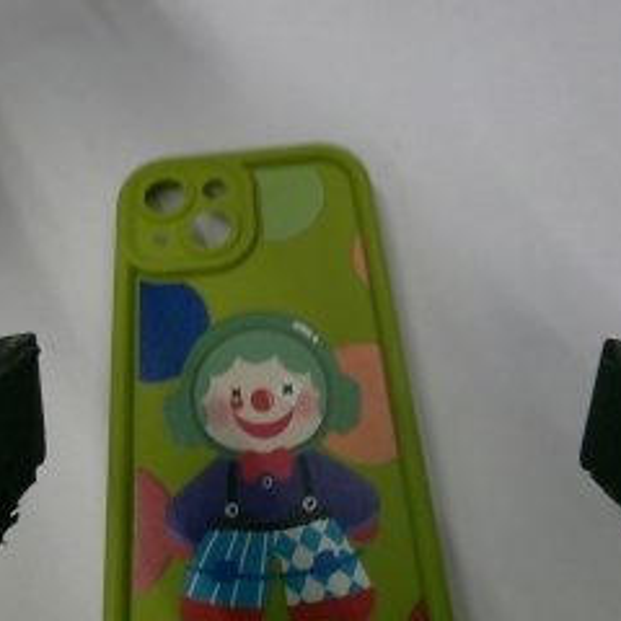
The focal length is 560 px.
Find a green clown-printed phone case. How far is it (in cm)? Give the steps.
Position in the image: (272, 521)
Endpoints: (112, 384), (407, 384)
Size in pixels = 407 - 112 = 295 px
True size ≈ 7.5 cm
Distance = focal length · true size / size in pixels = 560 · 7.5 / 295 = 14.2 cm
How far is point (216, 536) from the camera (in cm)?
13.0
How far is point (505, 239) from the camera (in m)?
0.168
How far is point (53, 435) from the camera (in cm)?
15.4
